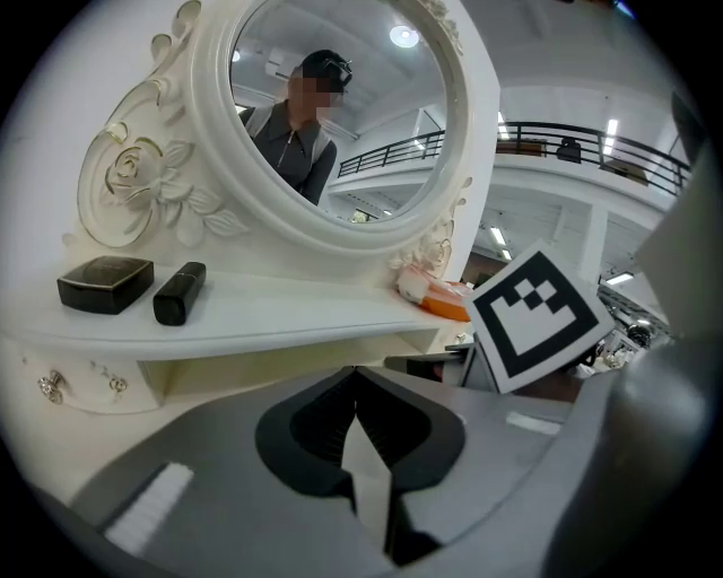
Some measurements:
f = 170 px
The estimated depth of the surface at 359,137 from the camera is 4359 millimeters.
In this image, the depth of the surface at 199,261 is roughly 151 millimeters.
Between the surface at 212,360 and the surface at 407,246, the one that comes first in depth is the surface at 212,360.
